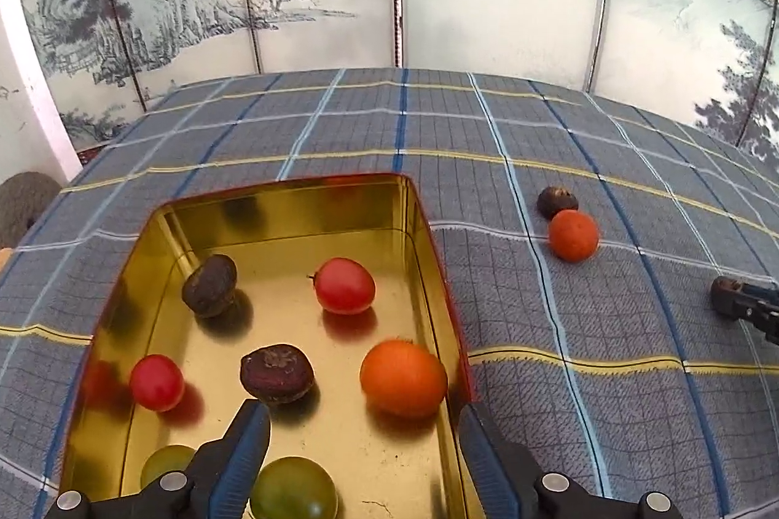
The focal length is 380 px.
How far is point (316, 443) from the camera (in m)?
0.175
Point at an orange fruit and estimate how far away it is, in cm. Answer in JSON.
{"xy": [403, 381], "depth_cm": 15.9}
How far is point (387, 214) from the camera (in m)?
0.248
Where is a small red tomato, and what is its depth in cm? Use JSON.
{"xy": [341, 284], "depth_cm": 20.2}
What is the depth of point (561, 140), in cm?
36.1
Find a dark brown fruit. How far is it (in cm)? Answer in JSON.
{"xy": [276, 375], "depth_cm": 17.0}
